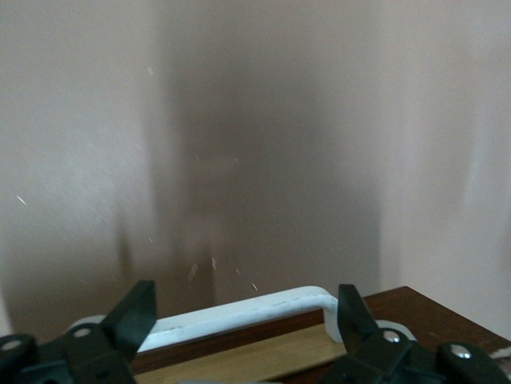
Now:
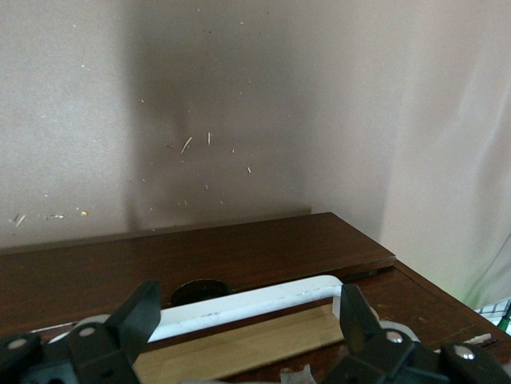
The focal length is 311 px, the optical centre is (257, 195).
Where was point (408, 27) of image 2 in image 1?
[399, 135]
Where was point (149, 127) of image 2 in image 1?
[158, 260]
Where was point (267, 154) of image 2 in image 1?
[272, 268]
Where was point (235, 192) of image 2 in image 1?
hidden
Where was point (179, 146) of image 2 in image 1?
[186, 273]
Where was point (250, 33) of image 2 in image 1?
[246, 166]
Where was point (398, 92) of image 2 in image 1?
[397, 193]
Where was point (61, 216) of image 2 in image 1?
hidden
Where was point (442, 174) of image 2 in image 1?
[458, 262]
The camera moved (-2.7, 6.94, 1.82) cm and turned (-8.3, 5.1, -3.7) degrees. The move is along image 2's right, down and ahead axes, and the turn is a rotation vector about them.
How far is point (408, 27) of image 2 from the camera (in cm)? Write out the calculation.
Same point in image 1: (399, 135)
Lens distortion: small
Without the rotation = (399, 135) rotated by (8.3, -5.1, 3.7) degrees = (376, 98)
Disparity in y = 98 - 27 = 71 px
Pixels from centre = 98 - 195 = -97 px
Depth = (focal length × move down - pixels from centre × move ahead) / disparity = (311 × 6.94 - (-97) × 1.82) / 71 = (2158.34 - (-176.54)) / 71 = 2334.88 / 71 = 32.9 cm
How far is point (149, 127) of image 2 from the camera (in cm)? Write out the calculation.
Same point in image 1: (158, 260)
Lens distortion: small
Without the rotation = (158, 260) rotated by (8.3, -5.1, 3.7) degrees = (126, 208)
Disparity in y = 208 - 127 = 81 px
Pixels from centre = 208 - 195 = 13 px
Depth = (focal length × move down - pixels from centre × move ahead) / disparity = (311 × 6.94 - 13 × 1.82) / 81 = (2158.34 - 23.66) / 81 = 2134.68 / 81 = 26.4 cm
